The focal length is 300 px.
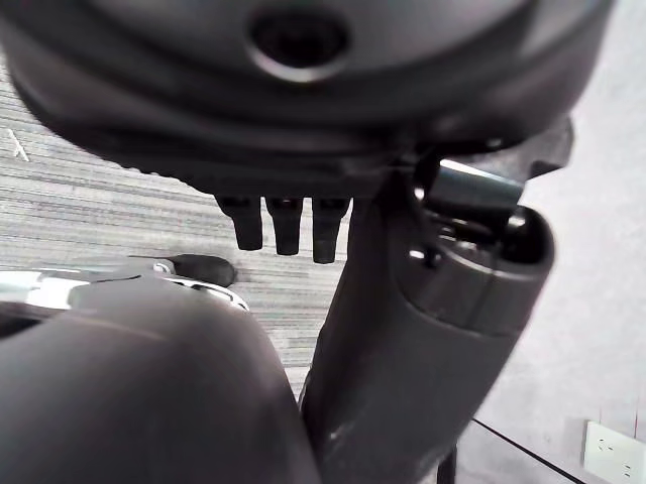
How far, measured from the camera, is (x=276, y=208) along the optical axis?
113 millimetres

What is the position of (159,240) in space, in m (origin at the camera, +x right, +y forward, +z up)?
(-0.317, 0.592, 0.027)

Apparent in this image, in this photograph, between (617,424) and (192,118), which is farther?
(617,424)

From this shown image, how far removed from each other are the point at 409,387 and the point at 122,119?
8.0 centimetres

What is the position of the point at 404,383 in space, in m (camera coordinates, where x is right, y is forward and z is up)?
(0.018, 0.067, -0.029)

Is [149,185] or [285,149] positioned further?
[149,185]

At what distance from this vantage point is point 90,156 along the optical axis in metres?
0.56

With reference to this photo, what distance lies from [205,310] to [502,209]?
0.346ft

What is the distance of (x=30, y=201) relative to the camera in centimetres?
52.7

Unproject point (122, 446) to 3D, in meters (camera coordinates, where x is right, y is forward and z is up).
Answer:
(-0.043, 0.065, -0.041)

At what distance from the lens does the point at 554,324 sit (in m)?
0.64

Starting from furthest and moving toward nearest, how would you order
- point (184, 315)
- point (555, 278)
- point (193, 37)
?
point (555, 278)
point (184, 315)
point (193, 37)

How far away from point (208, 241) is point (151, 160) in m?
0.59

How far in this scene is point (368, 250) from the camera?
7.2 cm

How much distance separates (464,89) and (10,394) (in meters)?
0.11

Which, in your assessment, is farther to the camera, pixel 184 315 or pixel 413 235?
pixel 184 315

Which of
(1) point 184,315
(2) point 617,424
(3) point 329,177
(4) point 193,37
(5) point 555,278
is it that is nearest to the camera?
(4) point 193,37

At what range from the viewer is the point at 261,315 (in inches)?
26.04

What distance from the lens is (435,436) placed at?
0.235 feet

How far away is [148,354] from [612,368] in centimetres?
73.4

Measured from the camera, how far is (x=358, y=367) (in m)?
0.07

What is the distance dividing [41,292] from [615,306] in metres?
0.81

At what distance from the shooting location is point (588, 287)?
1.907 ft
